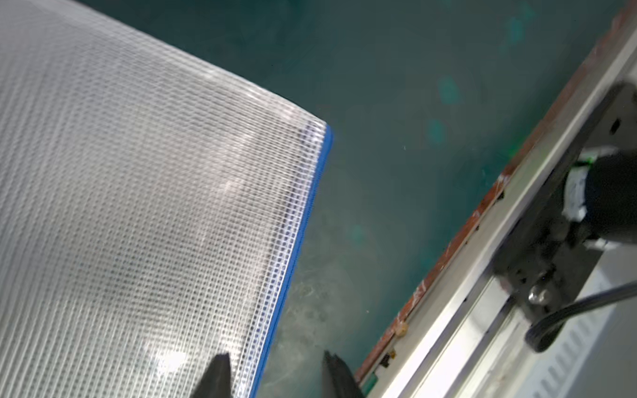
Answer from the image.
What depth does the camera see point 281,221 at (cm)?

Around 17.5 centimetres

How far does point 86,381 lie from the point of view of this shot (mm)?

Around 137 millimetres

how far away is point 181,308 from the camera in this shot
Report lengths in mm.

Around 154 millimetres

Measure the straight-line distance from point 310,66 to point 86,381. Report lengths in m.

Around 0.191 metres

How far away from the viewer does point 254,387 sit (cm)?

Around 16.8 centimetres

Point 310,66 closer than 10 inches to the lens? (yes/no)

Yes

